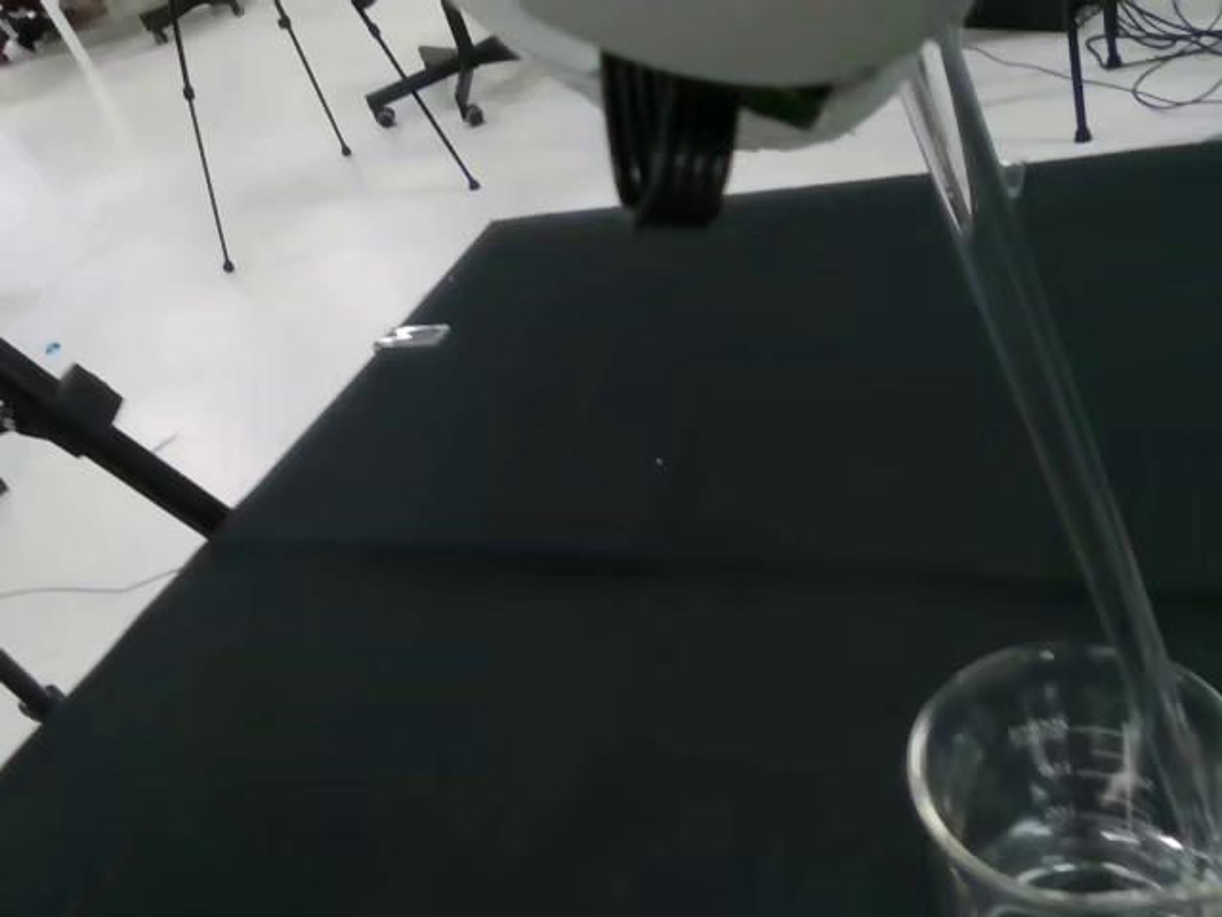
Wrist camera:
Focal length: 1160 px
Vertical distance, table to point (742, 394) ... 0.0 in.
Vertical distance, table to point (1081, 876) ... 1.2 in.
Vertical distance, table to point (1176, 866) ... 1.4 in.
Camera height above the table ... 12.2 in.
